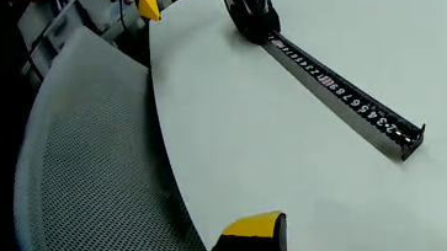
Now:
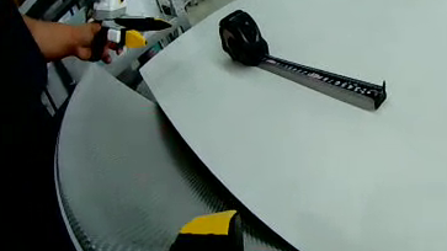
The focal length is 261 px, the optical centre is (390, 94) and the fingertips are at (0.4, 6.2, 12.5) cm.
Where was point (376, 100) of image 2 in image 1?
[406, 146]
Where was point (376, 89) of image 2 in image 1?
[410, 129]
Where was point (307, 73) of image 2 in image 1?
[318, 74]
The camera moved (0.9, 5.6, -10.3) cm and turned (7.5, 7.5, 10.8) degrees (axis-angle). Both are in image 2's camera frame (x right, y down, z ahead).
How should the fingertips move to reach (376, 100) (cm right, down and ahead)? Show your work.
In image 1: (406, 146)
Lens distortion: small
With the camera's turn undone = (406, 146) rotated by (-7.5, -7.5, -10.8) degrees = (385, 182)
Shift in y = 182 - 100 = 82 px
Pixels from centre = 182 - 94 = 88 px
Depth = (focal length × move down - pixels from centre × move ahead) / shift = (261 × 5.6 - 88 × (-10.3)) / 82 = (1461.6 - (-906.4)) / 82 = 2368 / 82 = 28.9 cm
Right of the camera = (x - centre x) × depth / focal length = (376 - 390) × 28.9 / 261 = -1.6 cm
Down from the camera = (y - centre y) × depth / focal length = (100 - 94) × 28.9 / 261 = 0.7 cm
Offset = (right, down, depth) - fingertips = (-1.6, 0.7, 28.9) - (0.4, 6.2, 12.5) = (-2.0, -5.5, 16.4) cm
Would the fingertips close on that exact spot? no
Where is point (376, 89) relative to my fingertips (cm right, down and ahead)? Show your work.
In image 1: (410, 129)
Lens distortion: small
With the camera's turn undone = (410, 129) rotated by (-7.5, -7.5, -10.8) degrees = (386, 163)
Shift in y = 163 - 89 = 74 px
Pixels from centre = 163 - 94 = 69 px
Depth = (focal length × move down - pixels from centre × move ahead) / shift = (261 × 5.6 - 69 × (-10.3)) / 74 = (1461.6 - (-710.7)) / 74 = 2172.3 / 74 = 29.4 cm
Right of the camera = (x - centre x) × depth / focal length = (376 - 390) × 29.4 / 261 = -1.6 cm
Down from the camera = (y - centre y) × depth / focal length = (89 - 94) × 29.4 / 261 = -0.6 cm
Offset = (right, down, depth) - fingertips = (-1.6, -0.6, 29.4) - (0.4, 6.2, 12.5) = (-2.0, -6.8, 16.9) cm
Would the fingertips close on that exact spot? no
